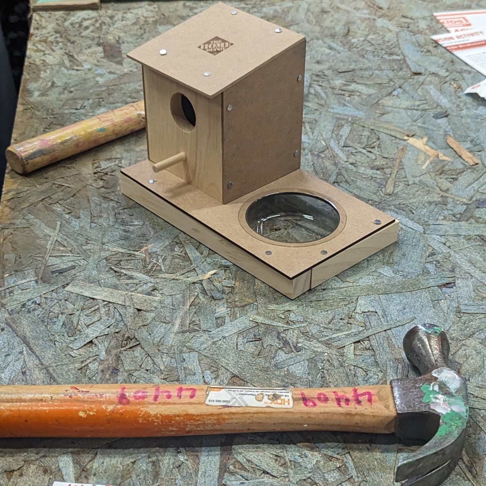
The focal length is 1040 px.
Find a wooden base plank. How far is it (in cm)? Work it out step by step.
Location: (214, 240)
Opposite edges: (120, 183), (302, 292)
Size in the image = √((302 − 120)² + (292 − 183)²) = 212 px
Physical size ≈ 14.7 cm
Depth = focal length × physical size / size in the image = 1040 × 14.7 / 212 = 72.1 cm
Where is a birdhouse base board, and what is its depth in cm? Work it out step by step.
Location: (253, 248)
Opposite edges: (122, 191), (393, 242)
Size in the image = √((393 − 122)² + (242 − 191)²) = 276 px
Physical size ≈ 18.8 cm
Depth = focal length × physical size / size in the image = 1040 × 18.8 / 276 = 70.8 cm
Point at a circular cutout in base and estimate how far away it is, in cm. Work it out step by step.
Location: (292, 217)
Opposite edges: (246, 216), (340, 220)
Size in the image = √((340 − 246)² + (220 − 216)²) = 94 px
Physical size ≈ 6.8 cm
Depth = focal length × physical size / size in the image = 1040 × 6.8 / 94 = 75.2 cm
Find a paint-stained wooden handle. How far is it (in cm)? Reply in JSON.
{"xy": [140, 412], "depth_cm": 59.5}
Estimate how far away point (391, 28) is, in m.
0.957
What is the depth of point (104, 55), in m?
0.950
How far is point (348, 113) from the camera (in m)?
0.847
